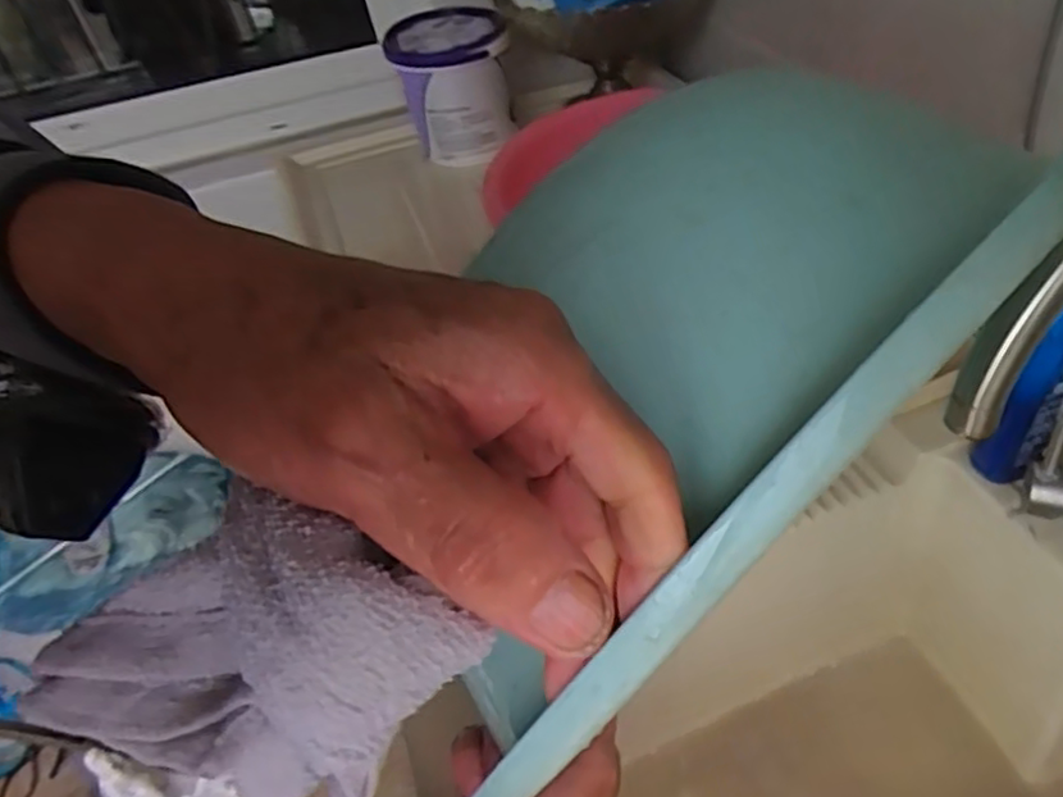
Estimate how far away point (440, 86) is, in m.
0.97
